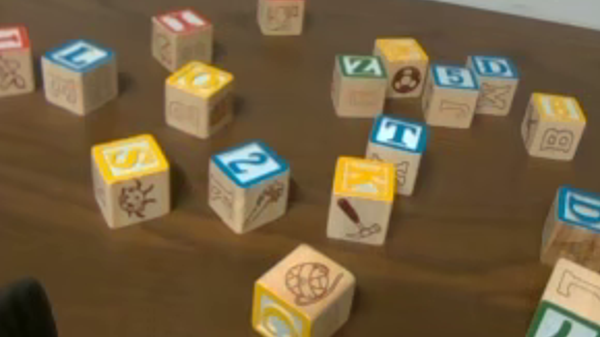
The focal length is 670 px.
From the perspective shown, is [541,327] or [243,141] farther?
[243,141]

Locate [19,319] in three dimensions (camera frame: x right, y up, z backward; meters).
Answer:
(-0.035, -0.019, -0.093)

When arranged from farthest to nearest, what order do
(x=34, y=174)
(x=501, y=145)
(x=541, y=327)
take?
(x=501, y=145) → (x=34, y=174) → (x=541, y=327)

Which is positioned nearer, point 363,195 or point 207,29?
point 363,195

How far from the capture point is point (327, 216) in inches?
14.23

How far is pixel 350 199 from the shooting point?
13.00 inches

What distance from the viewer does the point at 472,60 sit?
44.5 cm

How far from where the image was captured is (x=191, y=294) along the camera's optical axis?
314mm

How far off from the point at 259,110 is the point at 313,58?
0.08m

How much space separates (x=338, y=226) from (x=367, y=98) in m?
0.12

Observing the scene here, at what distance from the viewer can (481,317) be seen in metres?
0.32

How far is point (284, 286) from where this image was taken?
0.923 ft

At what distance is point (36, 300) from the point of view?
0.318 ft

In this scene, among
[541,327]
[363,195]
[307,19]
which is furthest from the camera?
[307,19]

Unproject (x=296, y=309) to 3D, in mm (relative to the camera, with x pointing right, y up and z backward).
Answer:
(0, -55, -274)

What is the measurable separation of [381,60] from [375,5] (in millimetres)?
169

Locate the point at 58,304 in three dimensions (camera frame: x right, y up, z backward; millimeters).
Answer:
(-100, -56, -305)

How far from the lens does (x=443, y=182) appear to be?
392mm

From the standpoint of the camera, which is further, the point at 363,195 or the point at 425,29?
the point at 425,29

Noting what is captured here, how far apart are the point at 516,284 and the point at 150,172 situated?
0.611 ft

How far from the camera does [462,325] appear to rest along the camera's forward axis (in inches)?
12.23

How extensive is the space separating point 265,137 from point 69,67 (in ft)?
0.39

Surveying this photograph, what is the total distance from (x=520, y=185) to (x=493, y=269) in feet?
0.26
